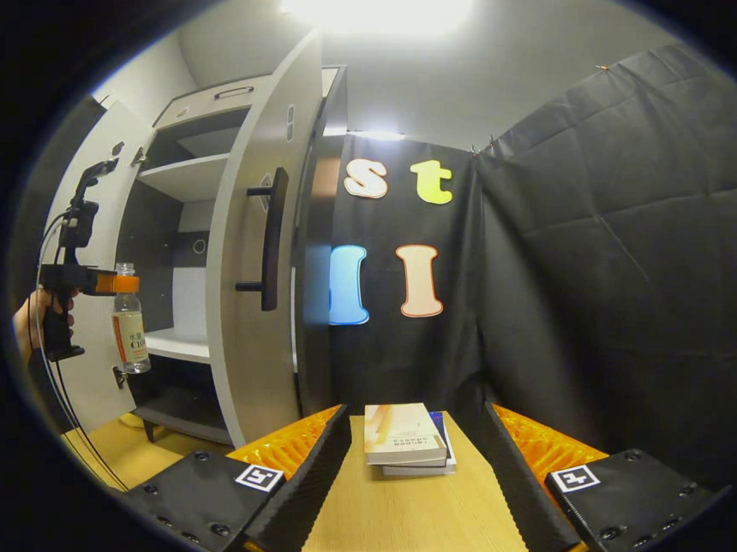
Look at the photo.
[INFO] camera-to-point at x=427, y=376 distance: 39.4 inches
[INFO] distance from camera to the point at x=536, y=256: 31.2 inches
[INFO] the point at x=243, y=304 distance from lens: 10.1 inches
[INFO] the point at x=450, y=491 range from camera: 15.7 inches
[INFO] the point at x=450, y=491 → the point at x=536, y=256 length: 33.3 inches
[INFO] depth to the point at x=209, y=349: 8.0 inches
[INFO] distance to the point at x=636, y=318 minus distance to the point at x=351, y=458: -6.1 inches
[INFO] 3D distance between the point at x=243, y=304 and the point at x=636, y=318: 30.6 inches
